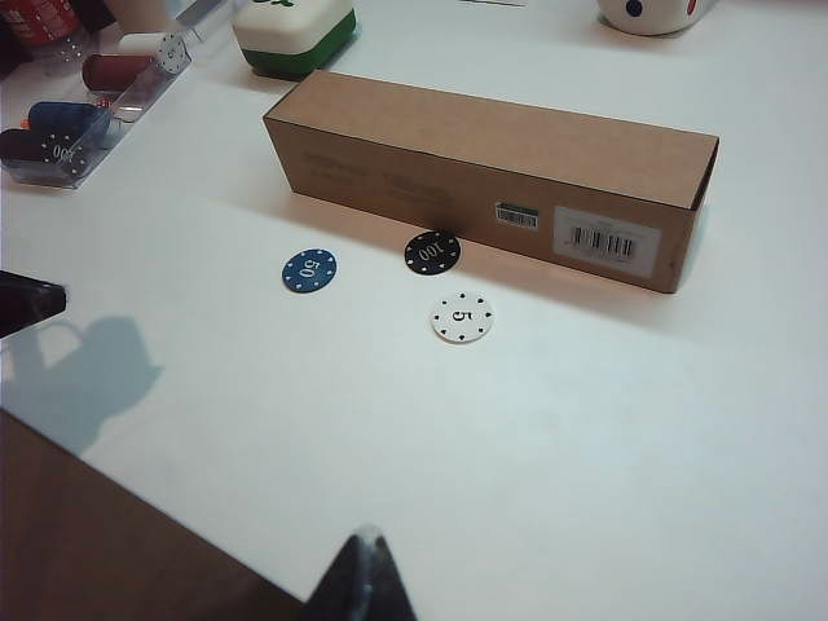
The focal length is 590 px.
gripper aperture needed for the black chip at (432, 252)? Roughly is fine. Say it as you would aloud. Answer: Four centimetres
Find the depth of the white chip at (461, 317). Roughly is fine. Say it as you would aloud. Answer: Thirty-seven centimetres
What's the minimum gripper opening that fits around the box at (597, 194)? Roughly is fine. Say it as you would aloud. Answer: Nine centimetres
